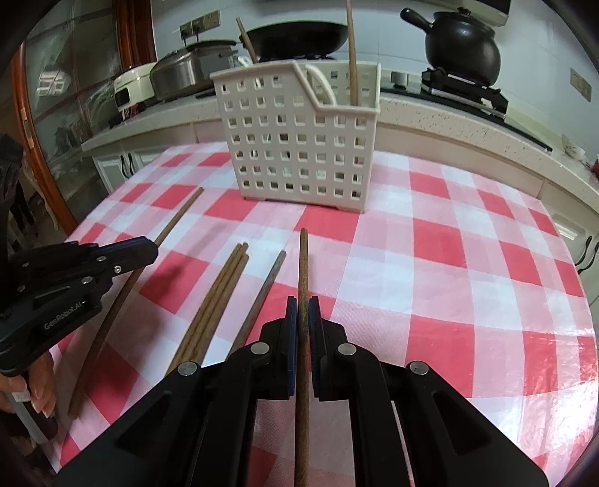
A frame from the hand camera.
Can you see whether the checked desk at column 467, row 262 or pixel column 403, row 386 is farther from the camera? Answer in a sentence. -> My answer is the checked desk at column 467, row 262.
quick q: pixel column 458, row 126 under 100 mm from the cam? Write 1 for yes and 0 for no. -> 0
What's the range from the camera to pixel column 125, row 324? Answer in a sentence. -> It's about 150 mm away.
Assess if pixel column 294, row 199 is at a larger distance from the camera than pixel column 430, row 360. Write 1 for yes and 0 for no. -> 1
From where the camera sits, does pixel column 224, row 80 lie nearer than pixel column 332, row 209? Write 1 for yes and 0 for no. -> 1
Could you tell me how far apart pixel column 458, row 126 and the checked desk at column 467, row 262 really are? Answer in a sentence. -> My estimate is 215 mm.
